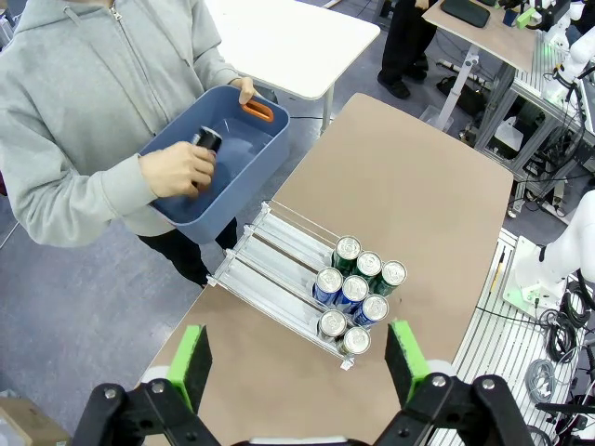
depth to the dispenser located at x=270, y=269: 78.2 centimetres
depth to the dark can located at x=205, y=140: 56.0 centimetres
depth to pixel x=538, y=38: 164.1 centimetres
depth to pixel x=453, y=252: 81.3 centimetres
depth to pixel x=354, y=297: 61.8 centimetres
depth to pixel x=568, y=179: 196.8 centimetres
